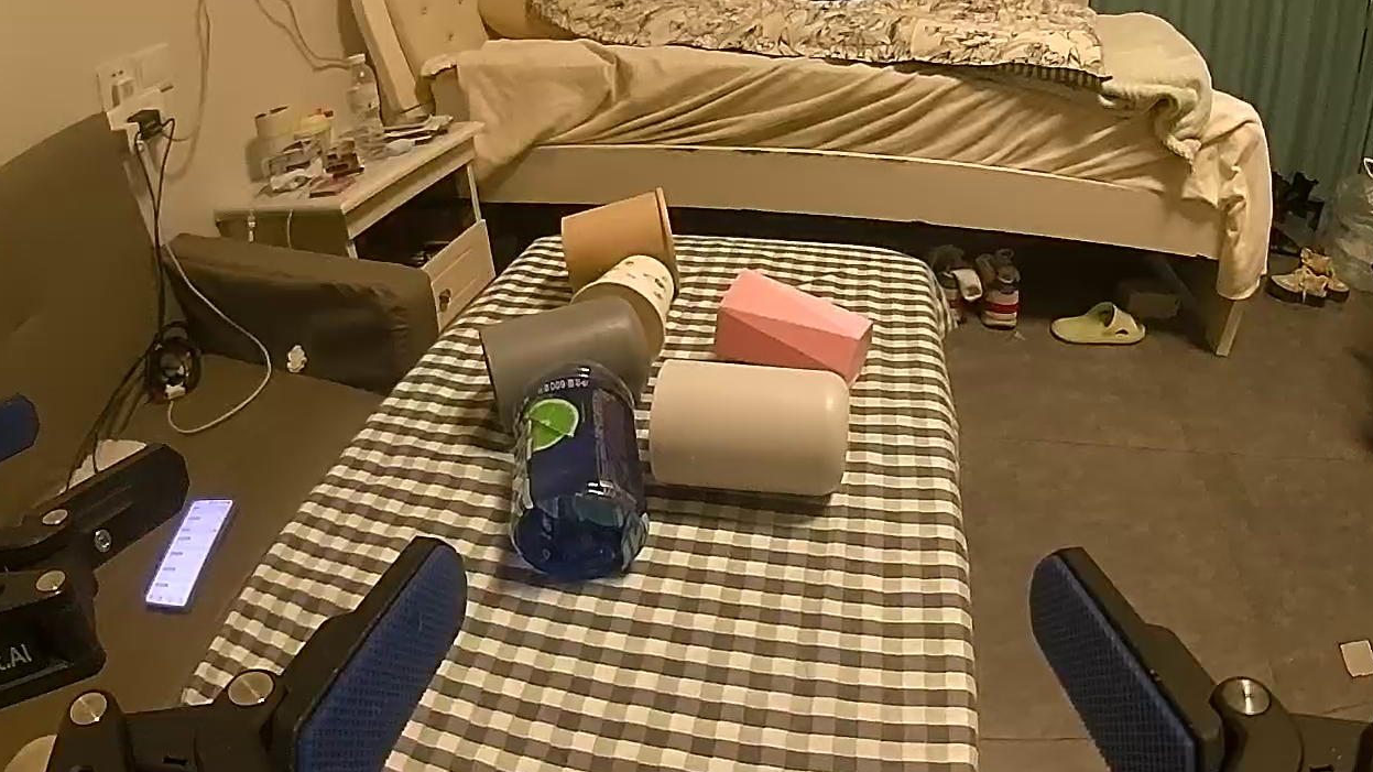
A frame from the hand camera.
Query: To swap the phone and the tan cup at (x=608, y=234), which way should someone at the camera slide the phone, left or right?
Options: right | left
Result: right
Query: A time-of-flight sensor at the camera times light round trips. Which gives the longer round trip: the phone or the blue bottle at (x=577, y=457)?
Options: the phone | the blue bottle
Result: the phone
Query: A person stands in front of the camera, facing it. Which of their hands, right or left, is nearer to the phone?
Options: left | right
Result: right
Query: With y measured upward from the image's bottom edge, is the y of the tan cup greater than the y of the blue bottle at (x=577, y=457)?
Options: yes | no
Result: yes
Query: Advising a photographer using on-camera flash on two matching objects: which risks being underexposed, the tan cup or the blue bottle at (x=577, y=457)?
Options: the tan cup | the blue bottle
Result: the tan cup
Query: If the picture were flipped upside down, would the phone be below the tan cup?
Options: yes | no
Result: no
